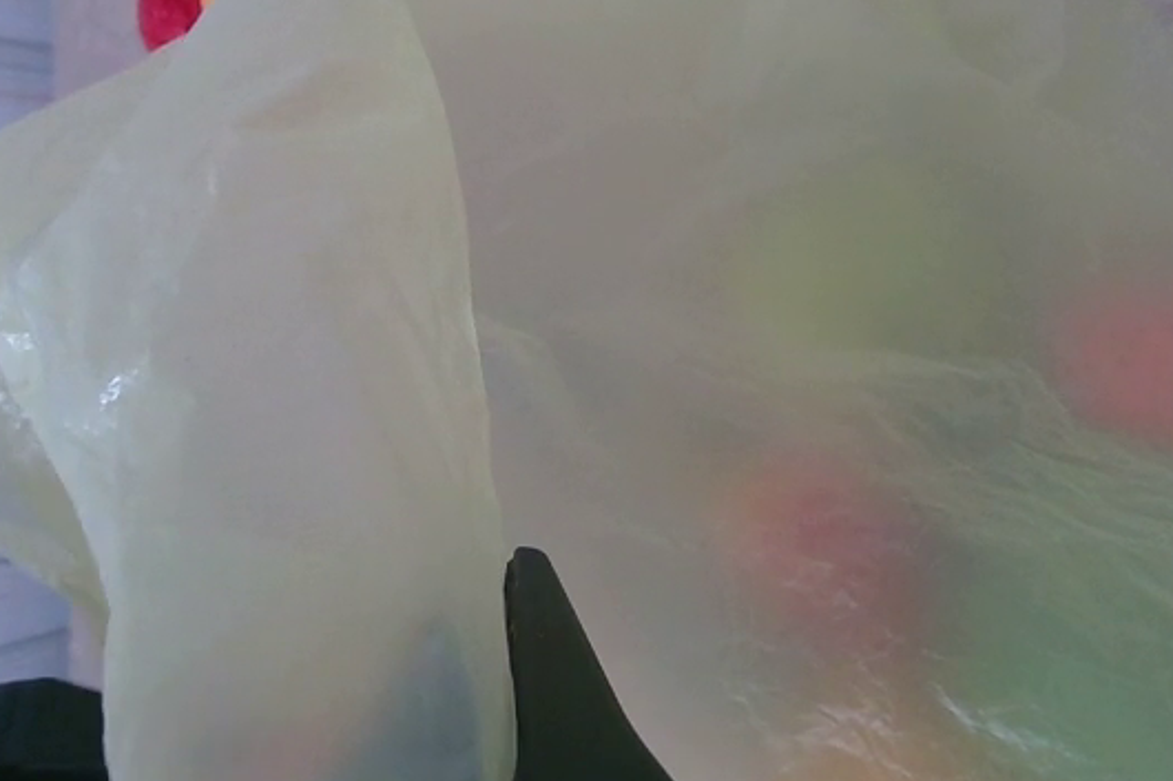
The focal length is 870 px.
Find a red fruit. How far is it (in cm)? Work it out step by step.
Pixel: (1129, 348)
Opposite edges: (1129, 286), (1129, 434)
Size in the image = 434 − 286 = 148 px
Real size ≈ 3.5 cm
Distance = focal length × real size / size in the image = 870 × 3.5 / 148 = 20.6 cm
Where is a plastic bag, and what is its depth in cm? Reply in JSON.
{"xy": [811, 167], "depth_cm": 26.0}
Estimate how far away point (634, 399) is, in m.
0.299
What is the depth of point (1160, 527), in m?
0.201
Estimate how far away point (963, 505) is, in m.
0.230
